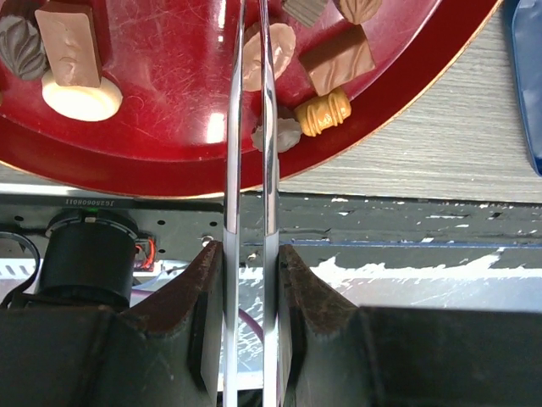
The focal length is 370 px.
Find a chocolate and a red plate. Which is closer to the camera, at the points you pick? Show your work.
Chocolate: at (65, 21), depth ≈ 15.5 cm
Red plate: at (150, 153), depth ≈ 23.8 cm
Depths: 15.5 < 23.8
Closer: chocolate
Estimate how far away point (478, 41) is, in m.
0.203
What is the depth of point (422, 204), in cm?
31.7
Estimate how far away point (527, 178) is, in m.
0.303
